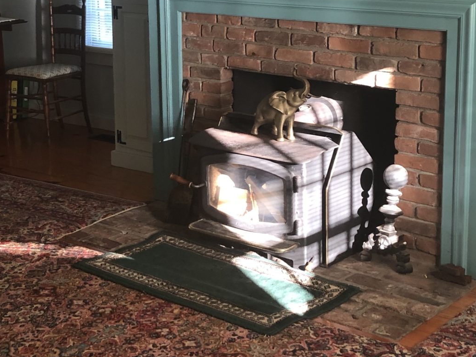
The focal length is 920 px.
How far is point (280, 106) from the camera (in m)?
3.97
